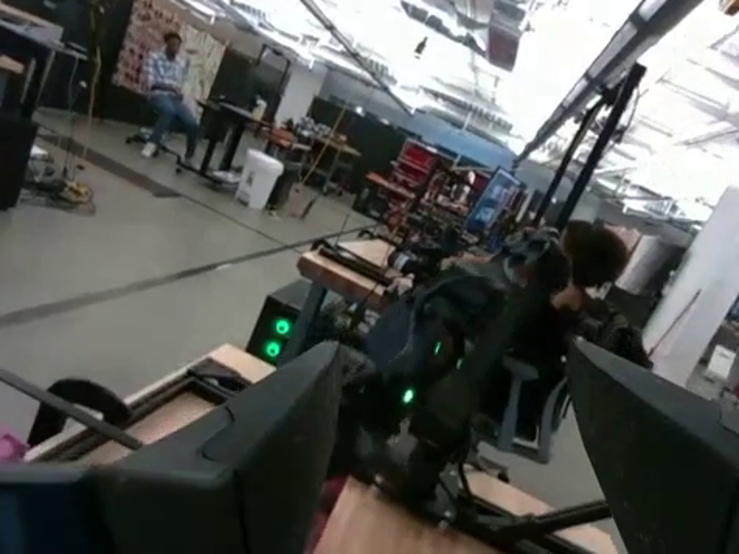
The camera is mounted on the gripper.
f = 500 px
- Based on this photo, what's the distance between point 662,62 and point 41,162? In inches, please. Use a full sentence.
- The straight-line distance between point 662,62 and point 41,162 is 199.7 inches.
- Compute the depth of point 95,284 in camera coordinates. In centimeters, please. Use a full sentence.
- In this image, the depth of point 95,284 is roughly 285.8 centimeters.
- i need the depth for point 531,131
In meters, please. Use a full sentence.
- The range from the camera to point 531,131 is 5.029 meters.
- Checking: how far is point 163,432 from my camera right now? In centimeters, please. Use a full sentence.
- The distance between the lens and point 163,432 is 67.0 centimeters.
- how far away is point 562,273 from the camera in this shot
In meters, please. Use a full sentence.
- Along the camera's viewing axis, point 562,273 is 0.634 meters out.
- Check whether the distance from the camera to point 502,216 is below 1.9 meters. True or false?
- false
